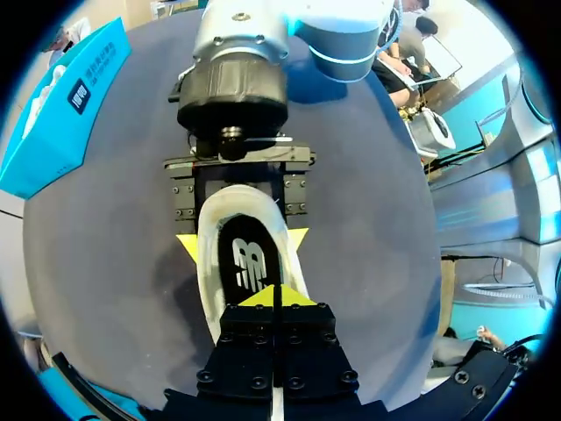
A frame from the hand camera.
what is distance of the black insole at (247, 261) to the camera 16.6 cm.
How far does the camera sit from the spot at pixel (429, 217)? 28.0 cm.
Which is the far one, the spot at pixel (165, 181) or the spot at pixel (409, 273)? The spot at pixel (409, 273).
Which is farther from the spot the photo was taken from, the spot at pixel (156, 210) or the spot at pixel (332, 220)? The spot at pixel (332, 220).
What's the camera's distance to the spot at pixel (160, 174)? 19.5 cm.
